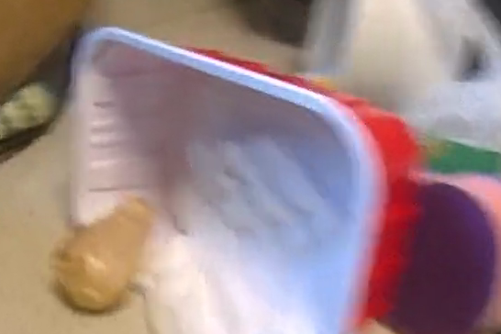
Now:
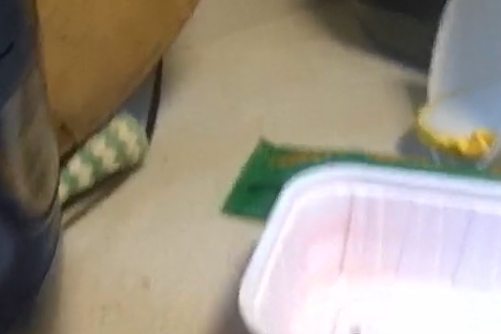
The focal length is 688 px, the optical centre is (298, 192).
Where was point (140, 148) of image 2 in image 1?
[49, 111]
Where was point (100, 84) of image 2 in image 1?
[11, 56]
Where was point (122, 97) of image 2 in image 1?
[32, 67]
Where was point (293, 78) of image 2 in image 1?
hidden
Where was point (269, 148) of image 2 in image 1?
hidden
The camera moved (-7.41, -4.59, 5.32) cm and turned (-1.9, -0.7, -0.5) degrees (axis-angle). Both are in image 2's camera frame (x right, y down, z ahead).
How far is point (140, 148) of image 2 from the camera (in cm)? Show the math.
Match in image 1: (49, 111)
Lens distortion: too large to triangulate
Depth ≈ 38.7 cm
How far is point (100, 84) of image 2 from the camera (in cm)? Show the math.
Match in image 1: (11, 56)
Lens distortion: too large to triangulate
Depth ≈ 36.9 cm
